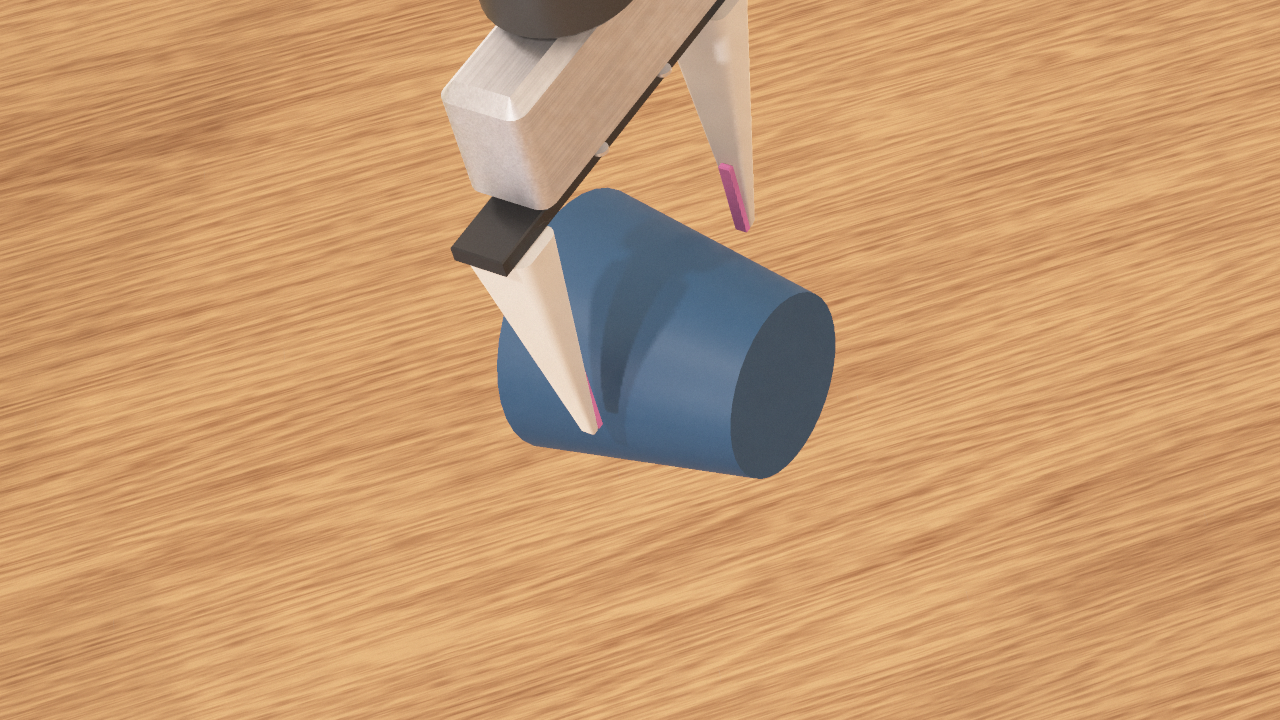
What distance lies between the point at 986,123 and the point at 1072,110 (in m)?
0.06

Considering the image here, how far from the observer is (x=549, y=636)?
2276 millimetres

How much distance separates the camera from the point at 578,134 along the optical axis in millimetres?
1097

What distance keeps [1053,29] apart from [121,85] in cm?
61.1

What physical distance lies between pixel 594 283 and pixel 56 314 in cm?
128.2

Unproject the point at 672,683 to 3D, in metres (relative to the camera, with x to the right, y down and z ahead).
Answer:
(0.019, 0.185, 2.257)

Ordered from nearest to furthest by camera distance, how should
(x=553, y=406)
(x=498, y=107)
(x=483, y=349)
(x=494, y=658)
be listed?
(x=498, y=107) < (x=553, y=406) < (x=494, y=658) < (x=483, y=349)

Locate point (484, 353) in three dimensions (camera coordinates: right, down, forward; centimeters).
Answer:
(-9.5, -0.4, 240.8)

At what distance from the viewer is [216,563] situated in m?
2.30

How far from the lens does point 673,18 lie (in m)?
1.12

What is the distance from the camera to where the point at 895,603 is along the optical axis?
7.537 feet

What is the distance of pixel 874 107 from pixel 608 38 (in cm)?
146.0

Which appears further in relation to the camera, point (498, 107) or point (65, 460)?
point (65, 460)

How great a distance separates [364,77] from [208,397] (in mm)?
279

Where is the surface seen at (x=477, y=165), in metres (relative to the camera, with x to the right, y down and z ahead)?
(-0.045, -0.054, 1.097)

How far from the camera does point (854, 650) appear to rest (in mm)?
2275

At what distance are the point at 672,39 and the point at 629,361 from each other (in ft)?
0.35

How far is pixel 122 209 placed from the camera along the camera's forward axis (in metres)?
2.47

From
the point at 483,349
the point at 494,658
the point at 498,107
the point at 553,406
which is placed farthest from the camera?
the point at 483,349

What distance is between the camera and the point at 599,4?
1074 millimetres

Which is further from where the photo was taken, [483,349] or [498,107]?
[483,349]

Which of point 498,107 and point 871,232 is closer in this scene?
point 498,107

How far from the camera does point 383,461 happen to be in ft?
7.72
